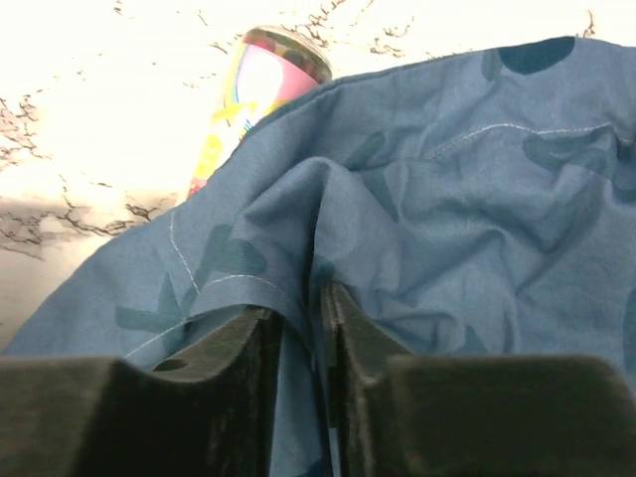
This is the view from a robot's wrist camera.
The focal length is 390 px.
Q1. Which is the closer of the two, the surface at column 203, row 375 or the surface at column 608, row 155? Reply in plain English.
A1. Looks like the surface at column 203, row 375.

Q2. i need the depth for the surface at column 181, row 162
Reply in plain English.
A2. Roughly 204 millimetres.

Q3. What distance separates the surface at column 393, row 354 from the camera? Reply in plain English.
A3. About 79 millimetres.

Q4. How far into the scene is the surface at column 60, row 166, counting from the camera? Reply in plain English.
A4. 213 millimetres from the camera.

